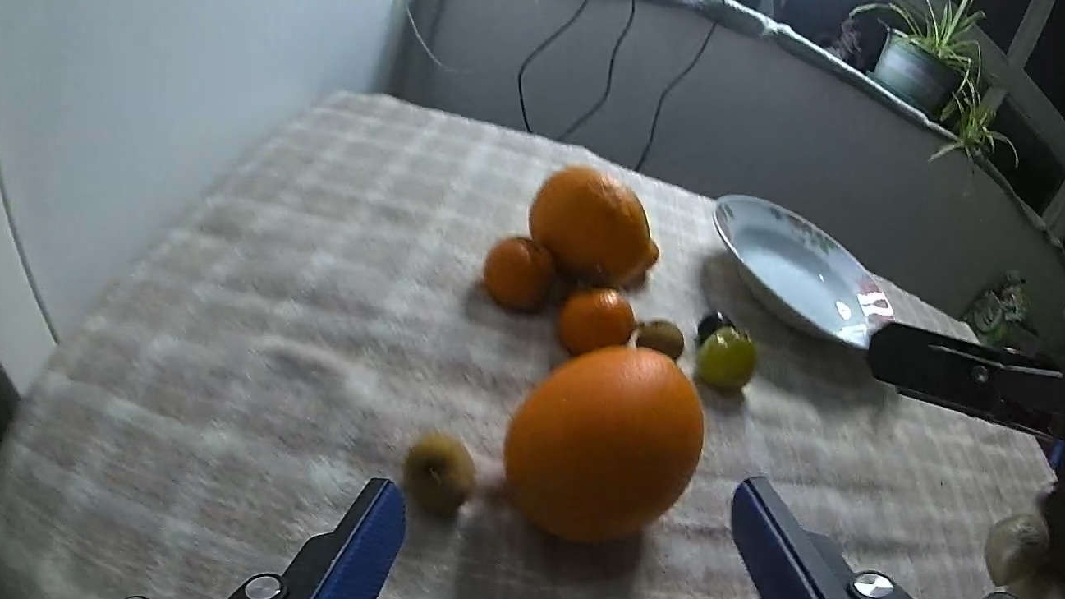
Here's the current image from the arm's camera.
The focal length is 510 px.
- Toward which side of the frame must the large orange @ (604, 446) be moved to get to the white flowered plate @ (805, 279)? Say left or right.
- right
- Tell me whether the large orange @ (604, 446) has to head closer to the camera or farther from the camera to reach the potted plant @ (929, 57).
- farther
- Please say whether the large orange @ (604, 446) is too wide for gripper fingers that open to 6.9 in. (yes/no)
- no
